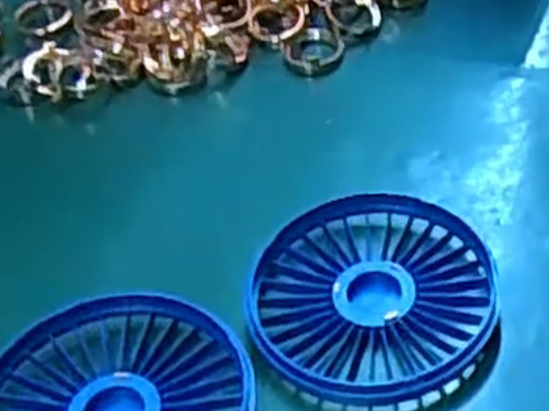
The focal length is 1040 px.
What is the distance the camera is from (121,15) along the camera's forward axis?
0.473 meters

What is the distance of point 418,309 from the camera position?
364 millimetres

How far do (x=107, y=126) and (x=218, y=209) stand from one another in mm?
75

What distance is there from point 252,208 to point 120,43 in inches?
4.38

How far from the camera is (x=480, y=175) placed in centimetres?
41.0

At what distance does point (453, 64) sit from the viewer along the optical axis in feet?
1.521

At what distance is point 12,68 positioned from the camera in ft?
1.544

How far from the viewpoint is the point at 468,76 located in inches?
17.93

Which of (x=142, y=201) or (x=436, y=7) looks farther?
(x=436, y=7)

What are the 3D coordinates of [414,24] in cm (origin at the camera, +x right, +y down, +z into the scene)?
(6.5, -8.5, 48.2)

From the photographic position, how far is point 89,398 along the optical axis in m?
0.349

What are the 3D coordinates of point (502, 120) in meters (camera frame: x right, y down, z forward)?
(0.097, -0.036, 0.433)

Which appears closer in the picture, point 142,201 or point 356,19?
point 142,201

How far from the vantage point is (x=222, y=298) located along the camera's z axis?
376 millimetres

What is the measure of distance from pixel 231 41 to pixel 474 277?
0.533 ft

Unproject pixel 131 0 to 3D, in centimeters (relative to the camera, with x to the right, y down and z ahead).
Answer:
(-6.5, -9.4, 48.1)

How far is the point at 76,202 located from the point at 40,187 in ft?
0.075

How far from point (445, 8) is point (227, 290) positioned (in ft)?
0.631

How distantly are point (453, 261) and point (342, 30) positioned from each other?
0.464 ft

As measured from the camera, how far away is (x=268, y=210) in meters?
0.408
